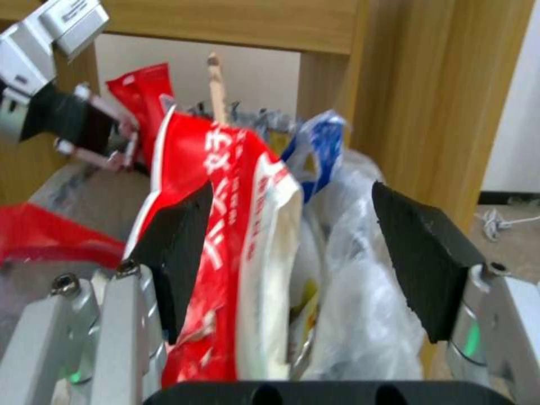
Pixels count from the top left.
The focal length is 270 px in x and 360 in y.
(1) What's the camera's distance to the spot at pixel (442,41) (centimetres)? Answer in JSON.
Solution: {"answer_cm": 39.2}
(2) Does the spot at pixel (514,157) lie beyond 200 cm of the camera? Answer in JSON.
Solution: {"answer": false}
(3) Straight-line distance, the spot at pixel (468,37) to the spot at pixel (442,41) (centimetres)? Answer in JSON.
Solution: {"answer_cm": 4.8}
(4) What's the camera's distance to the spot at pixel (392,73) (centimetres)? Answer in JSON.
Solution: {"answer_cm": 50.8}
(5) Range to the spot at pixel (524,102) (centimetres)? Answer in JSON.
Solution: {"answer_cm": 102.8}
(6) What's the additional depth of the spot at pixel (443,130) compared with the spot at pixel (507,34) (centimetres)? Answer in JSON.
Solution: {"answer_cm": 9.3}
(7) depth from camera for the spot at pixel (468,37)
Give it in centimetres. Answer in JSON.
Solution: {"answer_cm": 34.7}
